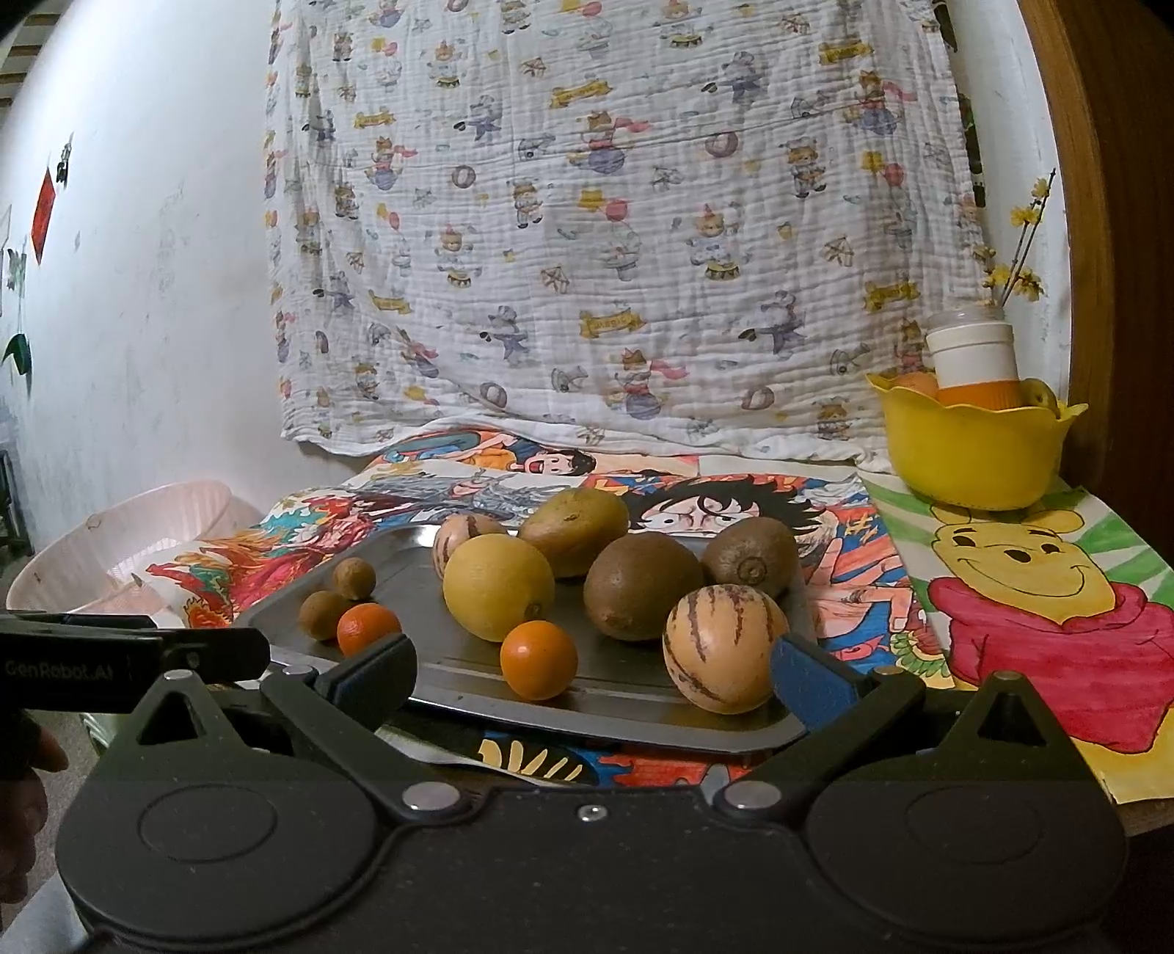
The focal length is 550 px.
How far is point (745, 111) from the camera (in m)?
0.463
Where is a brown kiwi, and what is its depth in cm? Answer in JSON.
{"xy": [756, 551], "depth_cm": 28.1}
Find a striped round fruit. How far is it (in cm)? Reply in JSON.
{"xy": [723, 630], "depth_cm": 19.8}
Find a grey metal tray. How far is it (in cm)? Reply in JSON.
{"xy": [621, 697], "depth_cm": 23.1}
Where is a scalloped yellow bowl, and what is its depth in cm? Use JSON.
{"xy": [963, 455], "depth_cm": 36.8}
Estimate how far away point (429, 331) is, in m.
0.670
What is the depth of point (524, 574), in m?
0.262
